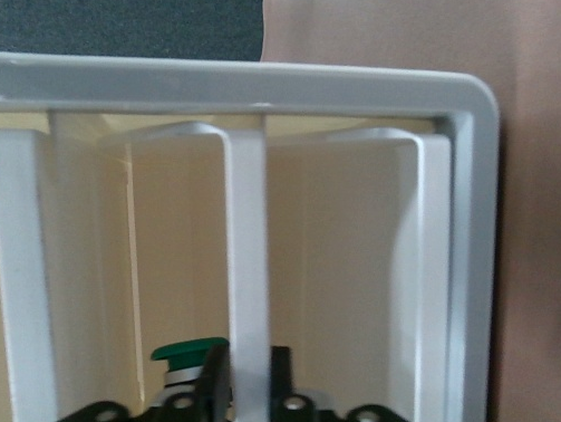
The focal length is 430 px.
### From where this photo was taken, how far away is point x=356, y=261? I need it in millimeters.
254 millimeters

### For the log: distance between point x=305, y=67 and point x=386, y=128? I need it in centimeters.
3.9 centimeters

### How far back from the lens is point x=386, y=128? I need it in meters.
0.150 meters

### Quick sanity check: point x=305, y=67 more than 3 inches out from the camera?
yes

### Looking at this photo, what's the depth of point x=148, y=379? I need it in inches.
11.6 inches

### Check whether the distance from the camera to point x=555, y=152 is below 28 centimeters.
yes

